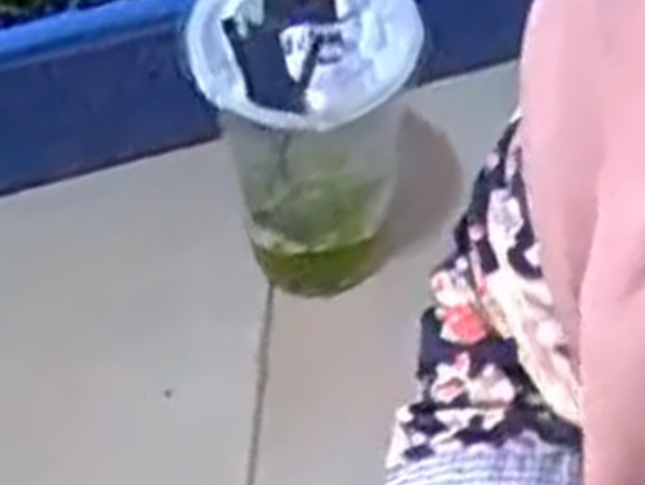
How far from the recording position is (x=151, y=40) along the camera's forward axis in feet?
2.162

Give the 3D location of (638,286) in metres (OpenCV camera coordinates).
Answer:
(0.057, 0.008, 0.272)

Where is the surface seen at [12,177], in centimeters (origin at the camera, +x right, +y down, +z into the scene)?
(-14.8, -3.1, 71.4)

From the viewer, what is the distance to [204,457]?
25.68 inches

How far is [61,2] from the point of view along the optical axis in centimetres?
68.1

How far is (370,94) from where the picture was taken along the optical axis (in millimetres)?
571

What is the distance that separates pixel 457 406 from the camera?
17.12 inches

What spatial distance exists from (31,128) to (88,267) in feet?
0.256

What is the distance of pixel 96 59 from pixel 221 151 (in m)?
0.097

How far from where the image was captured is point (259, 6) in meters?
0.590

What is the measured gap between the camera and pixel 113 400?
676 millimetres

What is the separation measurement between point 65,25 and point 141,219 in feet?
0.441

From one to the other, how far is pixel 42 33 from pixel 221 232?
0.479 feet

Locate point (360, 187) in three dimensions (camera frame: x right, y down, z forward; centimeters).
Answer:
(1.6, -2.3, 63.5)

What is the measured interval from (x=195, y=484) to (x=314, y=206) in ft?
0.430

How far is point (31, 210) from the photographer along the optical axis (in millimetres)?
729

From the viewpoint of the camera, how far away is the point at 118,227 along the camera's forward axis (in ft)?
2.410
